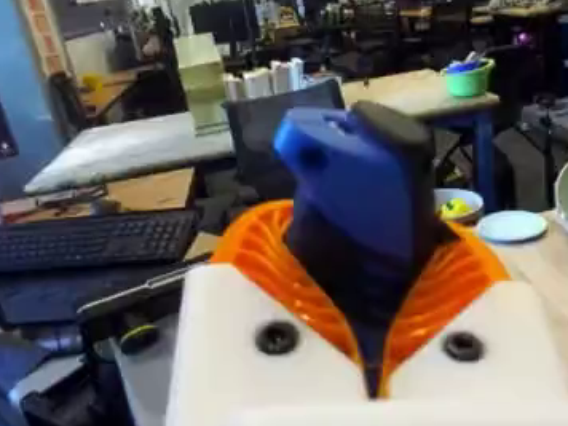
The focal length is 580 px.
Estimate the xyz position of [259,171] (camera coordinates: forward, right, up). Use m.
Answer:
(2.111, -0.084, 0.149)

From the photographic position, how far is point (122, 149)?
8.275 feet

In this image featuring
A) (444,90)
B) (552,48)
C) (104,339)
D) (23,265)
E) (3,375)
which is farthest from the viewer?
(552,48)

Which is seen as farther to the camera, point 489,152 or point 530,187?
point 530,187

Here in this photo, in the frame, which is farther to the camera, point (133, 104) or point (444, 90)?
point (133, 104)

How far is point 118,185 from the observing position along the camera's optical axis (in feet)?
6.71

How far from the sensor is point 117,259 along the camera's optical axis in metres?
1.12

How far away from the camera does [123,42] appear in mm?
5516

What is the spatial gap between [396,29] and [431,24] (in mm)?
481

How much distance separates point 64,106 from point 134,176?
121.6cm

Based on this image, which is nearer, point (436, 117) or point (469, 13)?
point (436, 117)

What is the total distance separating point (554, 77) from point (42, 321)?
13.759 ft

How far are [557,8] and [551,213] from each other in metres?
3.62

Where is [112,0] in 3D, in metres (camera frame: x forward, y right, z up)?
(5.464, -1.538, 1.934)

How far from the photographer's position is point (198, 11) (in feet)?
16.08

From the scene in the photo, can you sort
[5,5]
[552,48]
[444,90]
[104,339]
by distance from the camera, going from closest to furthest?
[104,339] < [444,90] < [5,5] < [552,48]

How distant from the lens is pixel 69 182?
220.3cm

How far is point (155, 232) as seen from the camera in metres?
1.17

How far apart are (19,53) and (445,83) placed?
6.463ft

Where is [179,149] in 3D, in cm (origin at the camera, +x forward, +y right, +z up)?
(236.7, -40.4, 25.4)

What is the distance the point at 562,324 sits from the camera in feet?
2.26

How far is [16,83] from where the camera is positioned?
2882 mm

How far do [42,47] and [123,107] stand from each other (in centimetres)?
166.5
